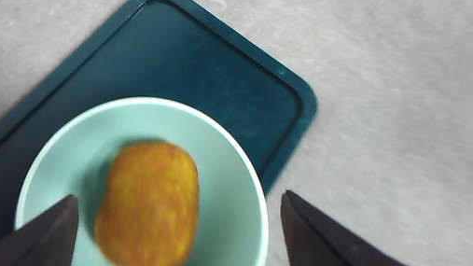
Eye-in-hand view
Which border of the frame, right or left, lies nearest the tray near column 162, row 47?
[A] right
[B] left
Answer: B
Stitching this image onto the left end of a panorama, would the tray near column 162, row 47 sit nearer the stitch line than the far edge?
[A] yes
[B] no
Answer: B
